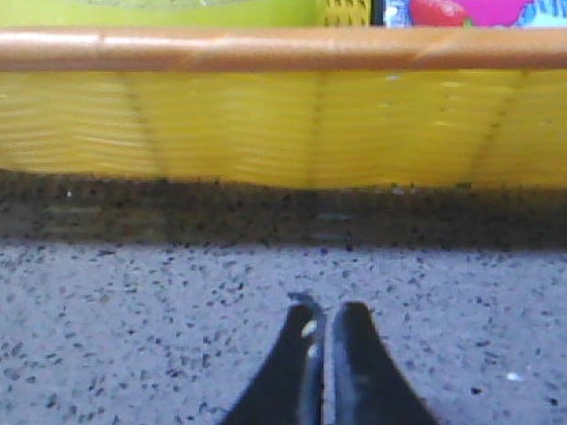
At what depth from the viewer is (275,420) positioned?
80mm

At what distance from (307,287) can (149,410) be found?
0.051 m

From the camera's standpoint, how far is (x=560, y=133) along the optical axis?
160mm

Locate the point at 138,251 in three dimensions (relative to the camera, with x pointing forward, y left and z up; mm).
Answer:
(189, 40, -11)

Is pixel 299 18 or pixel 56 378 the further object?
pixel 299 18

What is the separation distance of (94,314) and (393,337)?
7.5 centimetres

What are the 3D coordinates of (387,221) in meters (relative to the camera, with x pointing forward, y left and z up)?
(0.198, -0.031, -0.003)

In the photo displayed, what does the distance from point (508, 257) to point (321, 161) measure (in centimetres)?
6.1

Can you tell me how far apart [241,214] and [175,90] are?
0.203ft

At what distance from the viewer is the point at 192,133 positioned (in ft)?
0.545

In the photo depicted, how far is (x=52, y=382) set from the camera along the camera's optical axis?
158 millimetres

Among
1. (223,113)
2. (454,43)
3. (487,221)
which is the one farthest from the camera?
(487,221)

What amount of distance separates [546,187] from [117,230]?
0.127 meters

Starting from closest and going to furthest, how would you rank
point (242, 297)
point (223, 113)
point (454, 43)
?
1. point (454, 43)
2. point (223, 113)
3. point (242, 297)

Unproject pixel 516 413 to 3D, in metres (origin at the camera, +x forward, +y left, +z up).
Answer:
(0.152, -0.053, -0.046)

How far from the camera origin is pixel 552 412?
15.2 centimetres

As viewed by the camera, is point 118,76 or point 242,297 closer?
point 118,76

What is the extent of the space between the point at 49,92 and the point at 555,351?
13.5 centimetres

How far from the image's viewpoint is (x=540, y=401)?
15.4 centimetres

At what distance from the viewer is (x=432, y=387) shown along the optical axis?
15.7cm

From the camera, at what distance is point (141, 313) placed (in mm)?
173

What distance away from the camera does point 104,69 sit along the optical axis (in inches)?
5.48

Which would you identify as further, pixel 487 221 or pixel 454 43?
pixel 487 221
